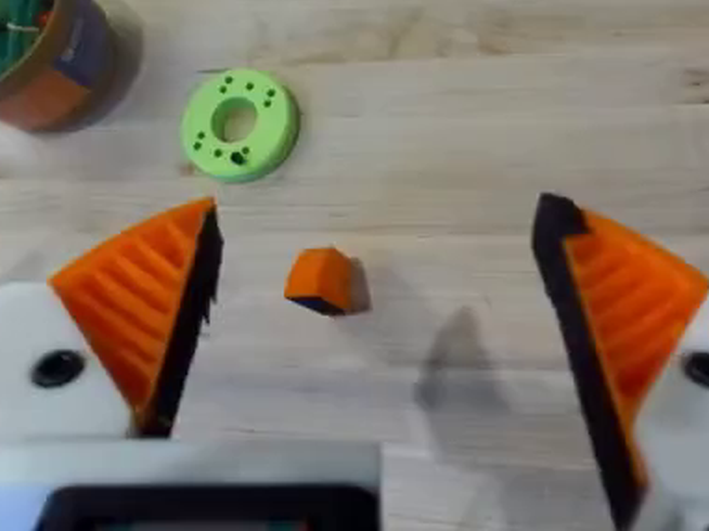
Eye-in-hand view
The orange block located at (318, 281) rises three inches from the tabletop.
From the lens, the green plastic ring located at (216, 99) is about twenty-one inches away.
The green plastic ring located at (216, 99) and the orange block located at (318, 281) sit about eight inches from each other.
